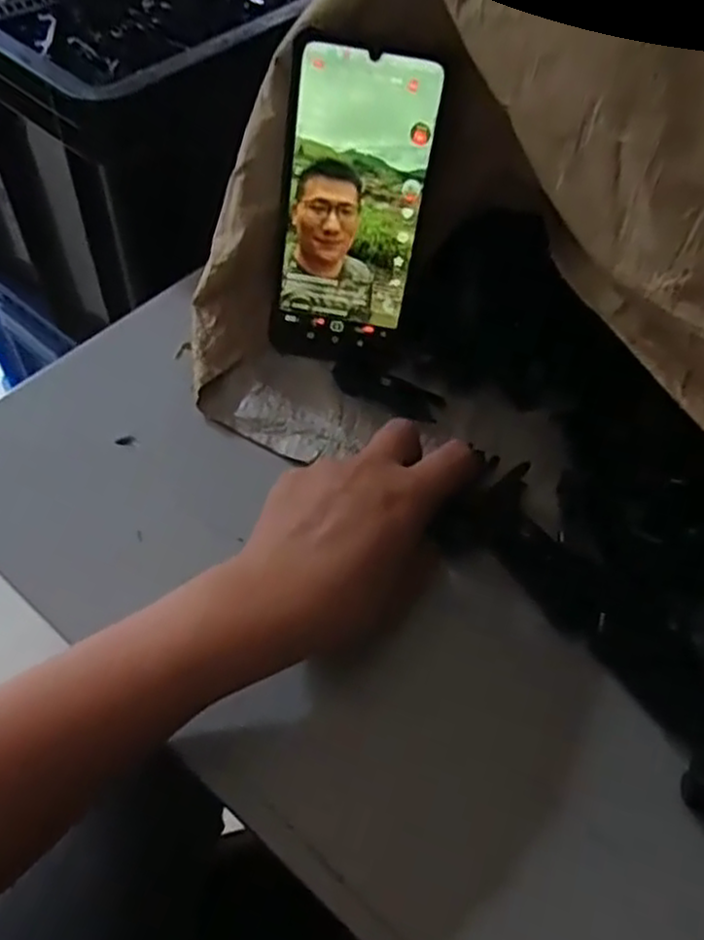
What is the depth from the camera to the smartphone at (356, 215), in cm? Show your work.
Edge pixels: (373, 52), (316, 356)
Real size across the view ≈ 16.8 cm
Apparent size = sqrt((373 - 316)^2 + (356 - 52)^2) = 309 px
Focal length ≈ 720 px
Depth = focal length * real size / apparent size = 720 * 16.8 / 309 = 39.1 cm
